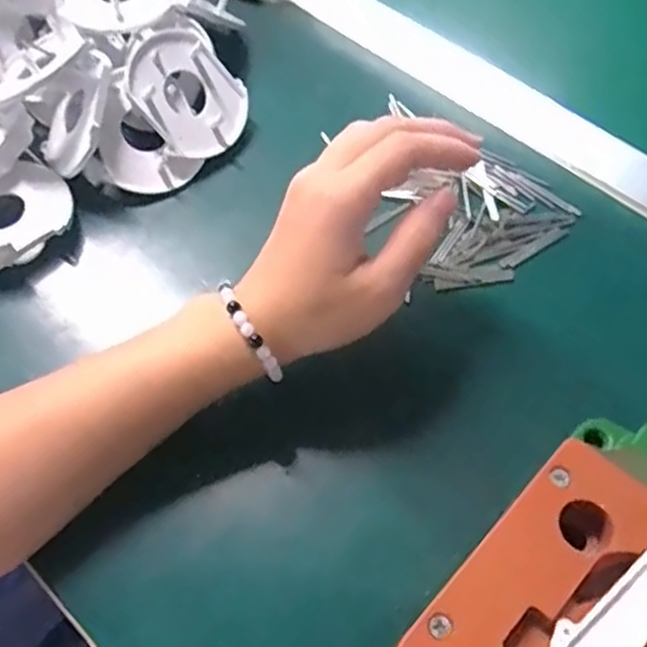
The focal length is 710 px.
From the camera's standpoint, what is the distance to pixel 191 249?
38.7cm

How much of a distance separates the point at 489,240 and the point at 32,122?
26.3 centimetres

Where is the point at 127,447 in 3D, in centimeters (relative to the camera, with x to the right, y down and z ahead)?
(-7.9, 5.0, 28.2)

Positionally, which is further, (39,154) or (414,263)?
(39,154)

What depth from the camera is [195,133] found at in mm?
403

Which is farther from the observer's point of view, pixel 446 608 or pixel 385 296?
pixel 385 296

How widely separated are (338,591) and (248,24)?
0.368 meters

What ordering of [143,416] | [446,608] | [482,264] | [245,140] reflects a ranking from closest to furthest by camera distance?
1. [446,608]
2. [143,416]
3. [482,264]
4. [245,140]

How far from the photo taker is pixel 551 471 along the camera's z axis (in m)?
0.249

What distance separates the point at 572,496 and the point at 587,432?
0.086 meters

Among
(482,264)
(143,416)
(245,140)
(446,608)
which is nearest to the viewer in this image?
(446,608)

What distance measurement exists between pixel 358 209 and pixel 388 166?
2.0 centimetres

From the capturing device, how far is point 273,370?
0.962 feet

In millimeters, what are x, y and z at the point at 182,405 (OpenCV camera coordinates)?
(-57, 33, 285)

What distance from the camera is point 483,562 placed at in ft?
0.760

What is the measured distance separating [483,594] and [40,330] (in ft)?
0.809

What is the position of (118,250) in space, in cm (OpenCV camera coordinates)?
(-11.0, -3.9, 38.1)

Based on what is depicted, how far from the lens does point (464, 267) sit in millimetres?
375

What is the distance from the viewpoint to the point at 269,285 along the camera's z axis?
0.947ft

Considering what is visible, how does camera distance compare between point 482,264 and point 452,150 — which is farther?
point 482,264

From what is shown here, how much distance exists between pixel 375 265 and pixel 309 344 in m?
0.041

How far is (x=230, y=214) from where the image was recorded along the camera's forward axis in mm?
403

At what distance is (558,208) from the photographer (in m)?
0.398
